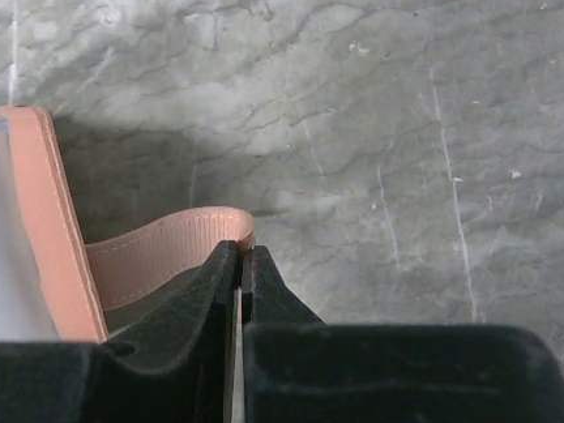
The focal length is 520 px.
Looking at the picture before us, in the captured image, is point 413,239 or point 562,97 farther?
point 413,239

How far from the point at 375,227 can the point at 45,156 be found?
0.115 meters

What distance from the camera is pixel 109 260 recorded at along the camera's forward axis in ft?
0.646

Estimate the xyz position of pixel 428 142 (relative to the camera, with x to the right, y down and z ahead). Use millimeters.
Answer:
(48, -22, 169)

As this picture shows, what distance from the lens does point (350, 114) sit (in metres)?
0.170

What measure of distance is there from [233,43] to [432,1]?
64 mm

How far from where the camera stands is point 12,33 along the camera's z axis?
0.181m

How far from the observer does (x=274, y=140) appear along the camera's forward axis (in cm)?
17.7

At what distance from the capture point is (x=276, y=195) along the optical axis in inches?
7.19

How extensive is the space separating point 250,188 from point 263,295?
86mm

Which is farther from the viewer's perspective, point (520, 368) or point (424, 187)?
point (424, 187)

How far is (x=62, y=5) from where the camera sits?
0.175m

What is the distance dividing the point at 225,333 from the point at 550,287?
134 mm

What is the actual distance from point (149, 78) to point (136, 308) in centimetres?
9.0

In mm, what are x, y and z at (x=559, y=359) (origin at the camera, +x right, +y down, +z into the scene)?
(97, 52, 183)

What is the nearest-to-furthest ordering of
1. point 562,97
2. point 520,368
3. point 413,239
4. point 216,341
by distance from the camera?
point 520,368, point 216,341, point 562,97, point 413,239

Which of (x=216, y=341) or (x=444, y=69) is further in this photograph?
(x=444, y=69)

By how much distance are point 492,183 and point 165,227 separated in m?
0.114

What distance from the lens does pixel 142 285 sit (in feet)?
0.655

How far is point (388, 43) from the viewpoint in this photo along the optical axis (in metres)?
0.162

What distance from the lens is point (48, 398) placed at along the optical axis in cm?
3.1

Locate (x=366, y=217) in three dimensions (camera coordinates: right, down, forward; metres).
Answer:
(0.029, 0.002, 0.180)

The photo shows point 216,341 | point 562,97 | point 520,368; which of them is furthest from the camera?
point 562,97
